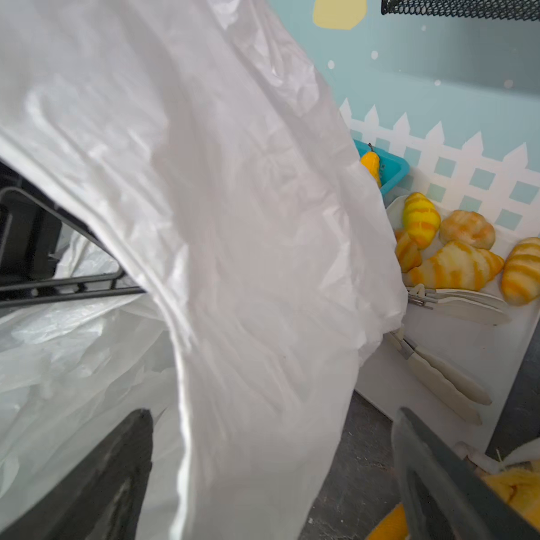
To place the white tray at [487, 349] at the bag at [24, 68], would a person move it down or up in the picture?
up
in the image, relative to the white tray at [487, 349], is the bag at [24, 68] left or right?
left
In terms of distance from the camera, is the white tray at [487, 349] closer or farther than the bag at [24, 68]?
farther
